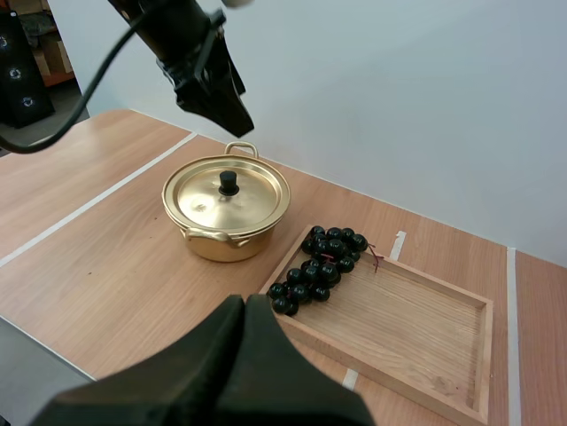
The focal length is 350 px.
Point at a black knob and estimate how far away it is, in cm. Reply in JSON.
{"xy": [229, 188], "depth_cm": 45.3}
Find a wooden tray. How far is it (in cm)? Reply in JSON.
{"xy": [410, 330], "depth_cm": 40.9}
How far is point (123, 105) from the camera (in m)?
0.767
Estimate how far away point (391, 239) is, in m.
0.535
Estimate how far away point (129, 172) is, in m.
0.602
